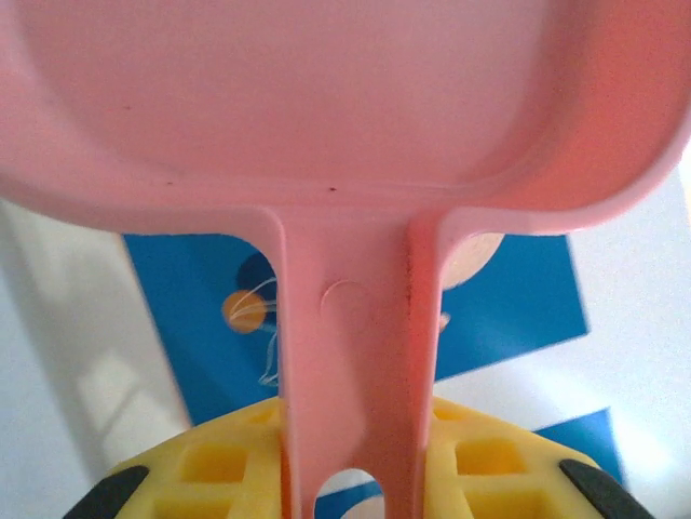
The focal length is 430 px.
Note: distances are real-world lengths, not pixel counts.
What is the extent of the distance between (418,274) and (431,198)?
1.23 inches

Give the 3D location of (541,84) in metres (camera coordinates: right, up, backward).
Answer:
(0.046, 0.041, -0.100)

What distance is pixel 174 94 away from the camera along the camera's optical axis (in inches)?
3.25

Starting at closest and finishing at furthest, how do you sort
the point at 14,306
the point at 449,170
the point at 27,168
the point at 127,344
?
the point at 27,168
the point at 449,170
the point at 14,306
the point at 127,344

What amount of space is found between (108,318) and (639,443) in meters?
0.833

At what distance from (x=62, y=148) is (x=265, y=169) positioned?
3.7 centimetres

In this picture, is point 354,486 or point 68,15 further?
point 354,486

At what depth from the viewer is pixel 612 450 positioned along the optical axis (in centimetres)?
65.8

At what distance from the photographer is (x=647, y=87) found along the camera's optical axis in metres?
0.087

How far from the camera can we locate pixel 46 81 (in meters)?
0.078

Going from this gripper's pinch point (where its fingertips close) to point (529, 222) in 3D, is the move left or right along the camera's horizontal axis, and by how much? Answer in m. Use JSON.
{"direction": "right", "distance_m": 0.028}

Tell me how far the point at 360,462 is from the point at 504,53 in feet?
0.301

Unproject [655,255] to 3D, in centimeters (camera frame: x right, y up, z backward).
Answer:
(46.0, 0.5, -62.4)

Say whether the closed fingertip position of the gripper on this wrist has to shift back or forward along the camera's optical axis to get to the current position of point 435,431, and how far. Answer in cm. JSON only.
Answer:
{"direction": "back", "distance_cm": 2.0}

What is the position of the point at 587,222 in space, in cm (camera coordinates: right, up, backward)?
(4.2, 0.6, -7.3)

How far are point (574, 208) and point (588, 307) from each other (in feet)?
2.125

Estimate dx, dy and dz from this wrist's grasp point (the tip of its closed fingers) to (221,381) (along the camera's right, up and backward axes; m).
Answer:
(-0.188, -0.148, -0.542)

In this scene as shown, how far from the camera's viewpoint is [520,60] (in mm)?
98

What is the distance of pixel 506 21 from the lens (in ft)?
0.317

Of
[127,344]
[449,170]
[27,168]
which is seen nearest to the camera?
[27,168]

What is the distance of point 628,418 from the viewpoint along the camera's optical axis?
652 millimetres

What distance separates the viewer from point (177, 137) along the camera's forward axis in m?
0.085

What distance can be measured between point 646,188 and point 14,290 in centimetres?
67.9

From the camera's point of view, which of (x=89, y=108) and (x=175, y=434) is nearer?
(x=89, y=108)

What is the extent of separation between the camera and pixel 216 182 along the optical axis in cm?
8.7

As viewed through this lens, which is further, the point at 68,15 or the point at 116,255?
the point at 116,255

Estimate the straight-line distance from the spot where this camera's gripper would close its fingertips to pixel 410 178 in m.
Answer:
0.055
